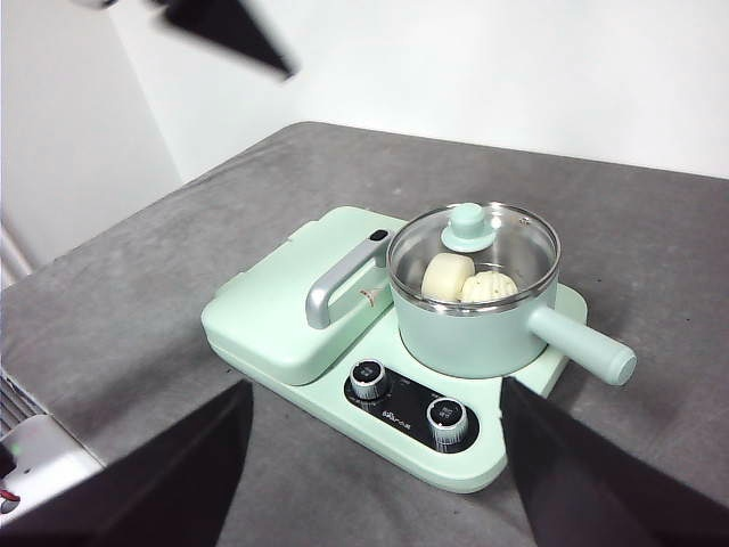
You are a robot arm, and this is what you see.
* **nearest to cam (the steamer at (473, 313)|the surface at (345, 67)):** The steamer at (473, 313)
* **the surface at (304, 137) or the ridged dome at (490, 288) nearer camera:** The ridged dome at (490, 288)
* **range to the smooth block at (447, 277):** 0.49 meters
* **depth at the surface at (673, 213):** 0.70 meters
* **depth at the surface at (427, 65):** 0.95 meters
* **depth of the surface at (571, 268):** 0.65 meters
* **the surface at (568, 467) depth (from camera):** 0.09 meters
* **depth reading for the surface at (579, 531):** 0.08 meters
